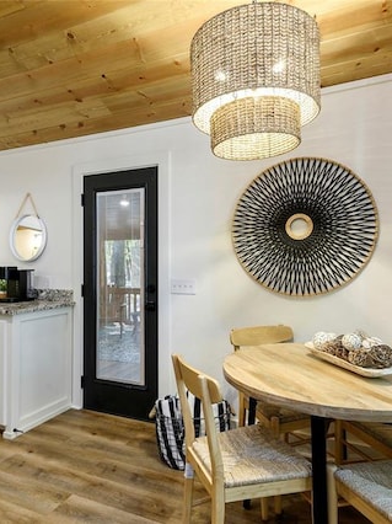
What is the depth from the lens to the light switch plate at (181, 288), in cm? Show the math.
Opposite edges: (170, 287), (195, 287)
Real size across the view ≈ 19.6 cm
Size in the image = 195 - 170 = 25 px
Focal length ≈ 360 px
Distance = focal length × real size / size in the image = 360 × 19.6 / 25 = 282.2 cm
